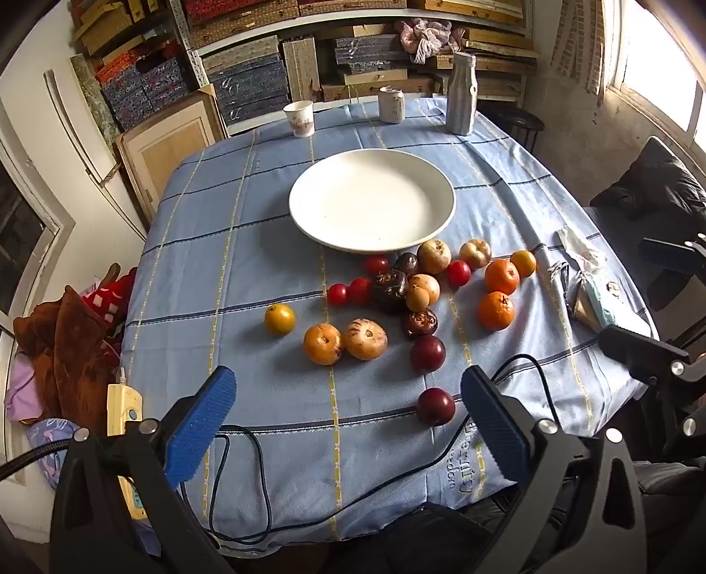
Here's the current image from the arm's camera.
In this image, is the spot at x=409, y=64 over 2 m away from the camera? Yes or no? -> no
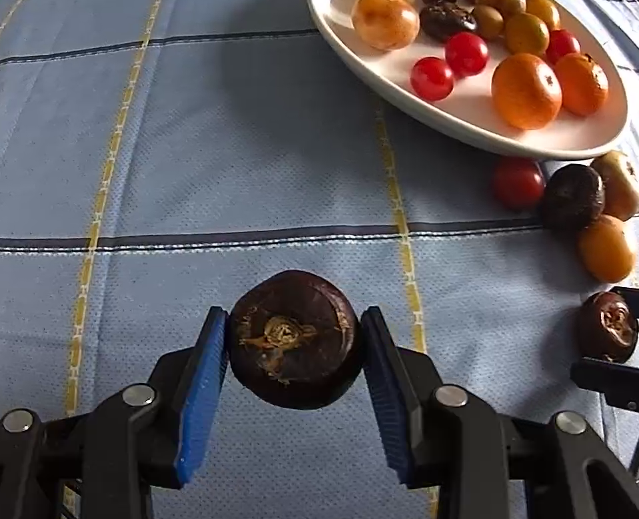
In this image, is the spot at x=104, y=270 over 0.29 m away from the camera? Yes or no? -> no
